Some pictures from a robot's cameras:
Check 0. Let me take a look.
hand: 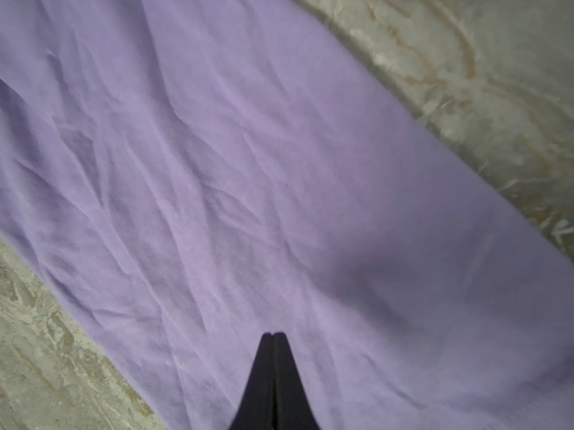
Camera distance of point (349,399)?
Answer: About 14.1 cm
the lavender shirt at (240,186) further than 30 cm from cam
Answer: No
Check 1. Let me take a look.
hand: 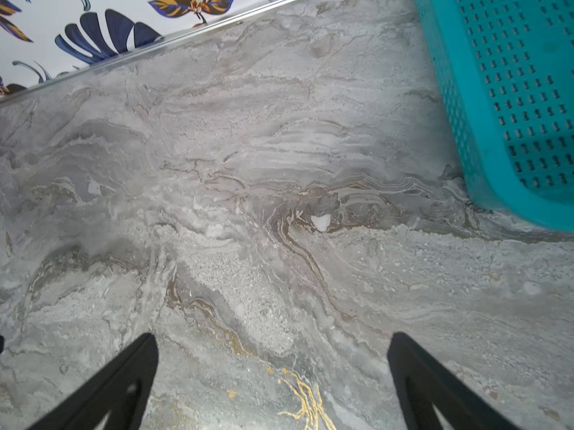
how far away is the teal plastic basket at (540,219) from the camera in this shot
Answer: About 13.0 cm
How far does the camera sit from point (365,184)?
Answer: About 26.1 cm
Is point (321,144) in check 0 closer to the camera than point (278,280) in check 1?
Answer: Yes
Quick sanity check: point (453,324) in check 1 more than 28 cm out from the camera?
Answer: No
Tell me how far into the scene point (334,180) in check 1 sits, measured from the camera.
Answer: About 27.1 cm
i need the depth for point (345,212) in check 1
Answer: About 26.0 cm
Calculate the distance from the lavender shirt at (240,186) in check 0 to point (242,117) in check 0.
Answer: About 3.5 cm
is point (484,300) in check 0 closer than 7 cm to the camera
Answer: No
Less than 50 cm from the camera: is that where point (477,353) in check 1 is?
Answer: Yes
